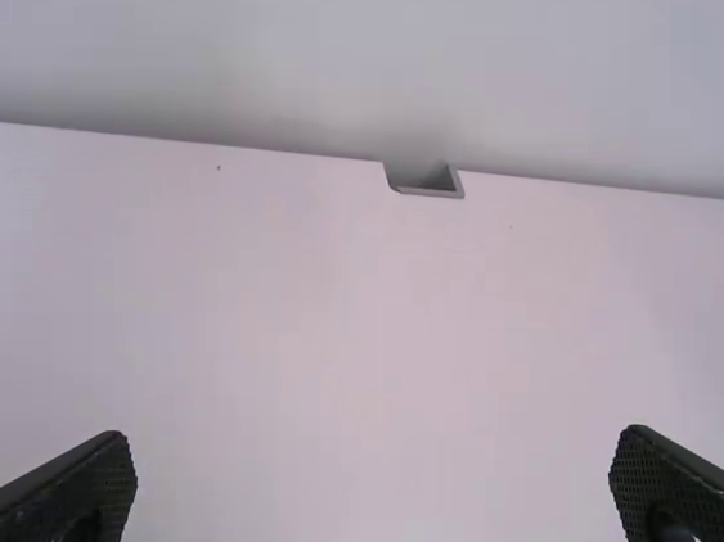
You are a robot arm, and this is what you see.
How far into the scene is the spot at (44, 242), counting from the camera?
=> About 268 mm from the camera.
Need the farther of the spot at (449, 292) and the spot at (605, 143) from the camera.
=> The spot at (605, 143) is deeper.
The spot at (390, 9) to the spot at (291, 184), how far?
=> That's roughly 128 mm.
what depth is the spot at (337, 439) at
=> It's roughly 264 mm from the lens.
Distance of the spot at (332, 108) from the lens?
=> Looks like 365 mm.
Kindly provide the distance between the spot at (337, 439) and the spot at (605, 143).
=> Best guess: 369 mm.
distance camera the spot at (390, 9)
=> Looks like 309 mm.
